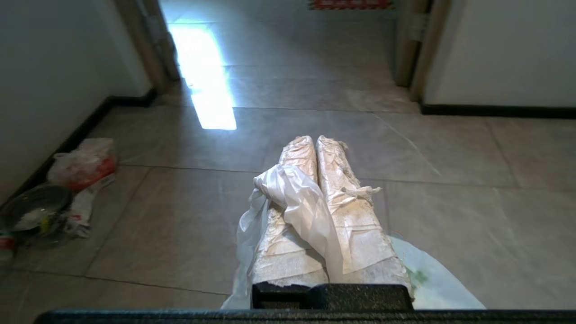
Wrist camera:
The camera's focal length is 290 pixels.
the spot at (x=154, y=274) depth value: 77.9cm
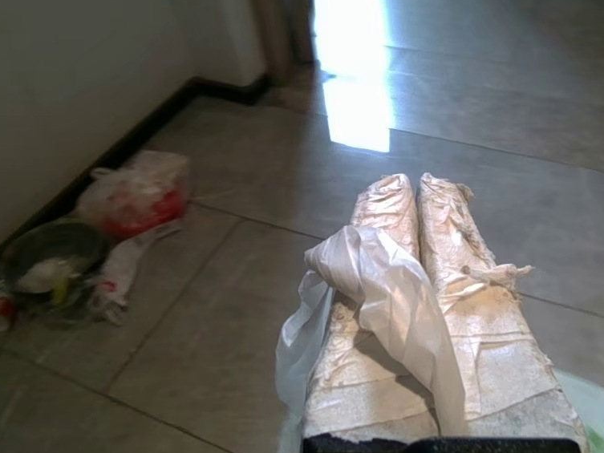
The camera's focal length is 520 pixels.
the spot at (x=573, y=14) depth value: 151.2cm
